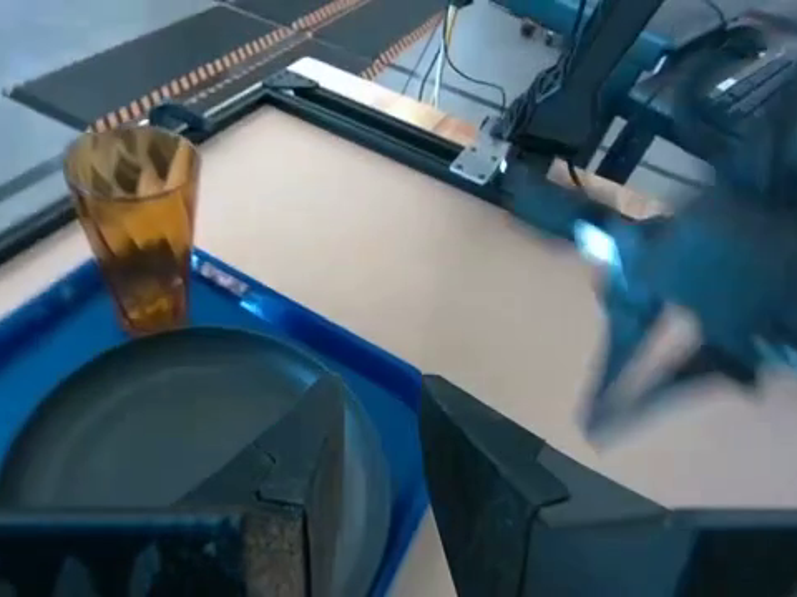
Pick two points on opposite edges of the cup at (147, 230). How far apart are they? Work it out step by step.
Actual span ≈ 7.6 cm
Edge pixels: (83, 230), (193, 230)
Span in pixels = 193 - 83 = 110 px
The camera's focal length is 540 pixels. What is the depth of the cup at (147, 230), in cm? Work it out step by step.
Distance = focal length * actual span / span in pixels = 540 * 7.6 / 110 = 37.3 cm
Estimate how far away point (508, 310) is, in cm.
62.4
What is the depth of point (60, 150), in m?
2.05
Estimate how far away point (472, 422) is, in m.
0.08
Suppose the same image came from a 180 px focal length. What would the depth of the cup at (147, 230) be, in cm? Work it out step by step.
Distance = focal length * actual span / span in pixels = 180 * 7.6 / 110 = 12.4 cm
